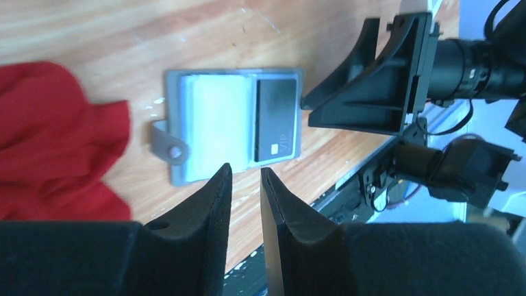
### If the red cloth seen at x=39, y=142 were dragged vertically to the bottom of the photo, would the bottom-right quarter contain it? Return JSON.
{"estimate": "no"}

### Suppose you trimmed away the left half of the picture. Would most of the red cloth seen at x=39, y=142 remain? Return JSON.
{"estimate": "no"}

